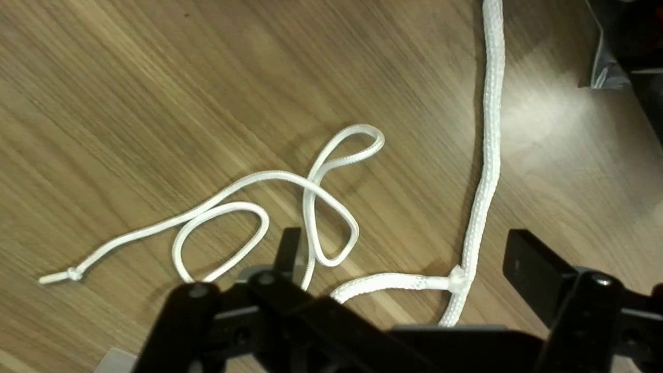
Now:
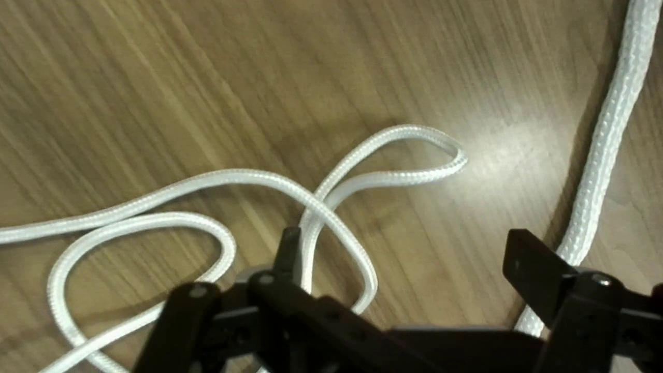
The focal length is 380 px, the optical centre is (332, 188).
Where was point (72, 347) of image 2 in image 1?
hidden
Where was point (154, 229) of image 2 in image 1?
[221, 215]
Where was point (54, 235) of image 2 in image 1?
[169, 227]
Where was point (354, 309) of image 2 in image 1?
[349, 243]
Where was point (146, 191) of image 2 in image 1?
[213, 194]
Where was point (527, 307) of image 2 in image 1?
[470, 225]
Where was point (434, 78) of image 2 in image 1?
[365, 93]
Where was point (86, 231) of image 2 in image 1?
[185, 222]
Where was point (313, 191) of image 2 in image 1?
[306, 177]
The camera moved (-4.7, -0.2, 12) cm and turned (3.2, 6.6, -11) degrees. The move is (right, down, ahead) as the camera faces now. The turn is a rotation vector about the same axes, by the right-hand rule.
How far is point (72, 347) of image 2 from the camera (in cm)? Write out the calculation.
Same point in image 1: hidden, so can't triangulate
Estimated depth ≈ 19.2 cm
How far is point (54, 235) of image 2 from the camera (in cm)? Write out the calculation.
Same point in image 1: (169, 227)
Lens distortion: small
Without the rotation = (169, 227) rotated by (-3.2, -6.6, 11) degrees = (106, 213)
Shift in x = 106 - 54 = 52 px
Pixels from centre = 106 - 332 = -226 px
Depth = (focal length * move right - pixels from centre * move ahead) / shift = (380 * (-4.7) - (-226) * 12) / 52 = (-1786 - (-2712)) / 52 = 926 / 52 = 17.8 cm
